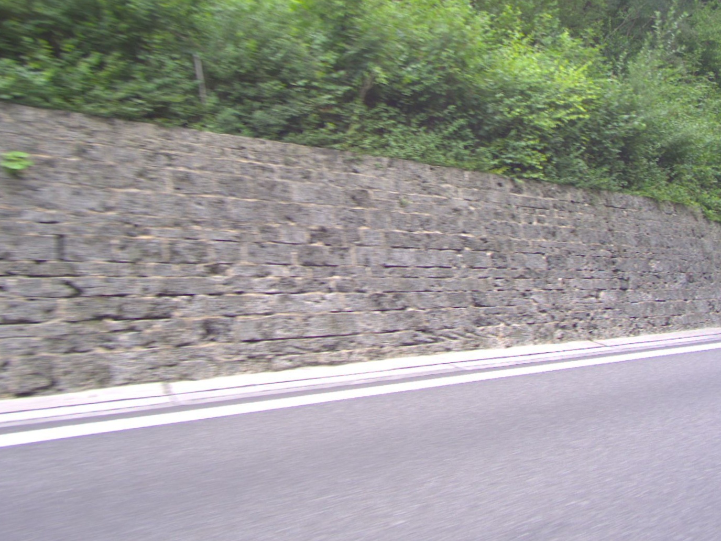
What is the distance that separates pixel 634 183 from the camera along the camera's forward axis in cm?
1266

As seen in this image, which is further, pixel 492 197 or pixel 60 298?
pixel 492 197

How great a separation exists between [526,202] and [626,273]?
10.4 feet

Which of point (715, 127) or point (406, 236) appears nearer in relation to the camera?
point (406, 236)

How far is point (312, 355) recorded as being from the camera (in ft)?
22.6

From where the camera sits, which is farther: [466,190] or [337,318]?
[466,190]

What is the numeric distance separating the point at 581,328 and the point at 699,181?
7.90 meters

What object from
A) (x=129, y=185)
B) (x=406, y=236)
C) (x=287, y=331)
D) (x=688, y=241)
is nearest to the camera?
(x=129, y=185)

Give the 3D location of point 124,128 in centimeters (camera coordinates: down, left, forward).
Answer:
(-167, 289, 617)

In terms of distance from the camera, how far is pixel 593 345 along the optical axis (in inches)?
378

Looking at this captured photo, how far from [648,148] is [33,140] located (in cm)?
1325

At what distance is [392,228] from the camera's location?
813 centimetres

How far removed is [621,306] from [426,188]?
5.32 m

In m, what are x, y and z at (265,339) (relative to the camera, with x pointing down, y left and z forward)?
(0.86, 1.22, 6.61)

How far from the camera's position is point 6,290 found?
5.19 m

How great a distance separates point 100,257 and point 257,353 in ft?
7.00

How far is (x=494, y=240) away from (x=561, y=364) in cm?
250

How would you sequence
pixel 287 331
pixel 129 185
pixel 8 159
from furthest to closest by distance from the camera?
pixel 287 331 → pixel 129 185 → pixel 8 159

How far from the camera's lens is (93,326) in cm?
555

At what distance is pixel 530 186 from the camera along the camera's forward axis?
1032 centimetres

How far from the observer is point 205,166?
665 centimetres

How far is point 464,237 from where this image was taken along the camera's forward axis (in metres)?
8.98

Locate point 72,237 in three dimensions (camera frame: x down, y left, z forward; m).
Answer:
(-0.35, 3.22, 5.61)
